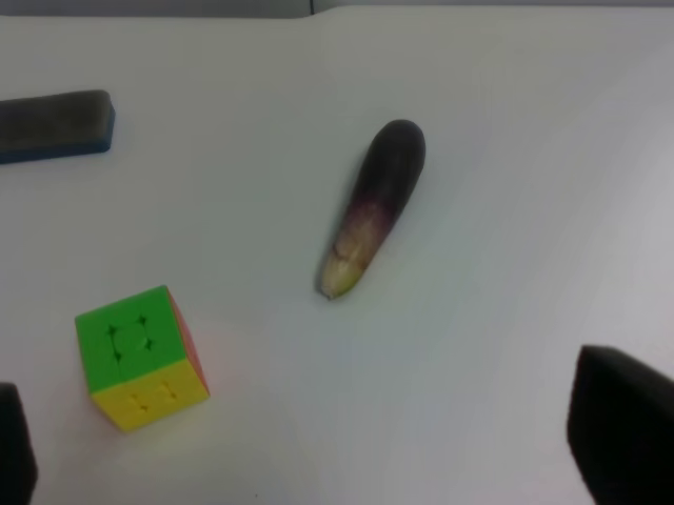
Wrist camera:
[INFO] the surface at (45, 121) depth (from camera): 53.9cm
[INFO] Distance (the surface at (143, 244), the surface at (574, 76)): 37.9cm
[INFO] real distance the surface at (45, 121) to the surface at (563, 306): 43.1cm
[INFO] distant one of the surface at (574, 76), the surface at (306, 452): The surface at (574, 76)
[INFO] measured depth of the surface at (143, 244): 46.9cm
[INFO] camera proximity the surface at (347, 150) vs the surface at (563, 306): The surface at (563, 306)
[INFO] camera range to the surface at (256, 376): 40.1cm
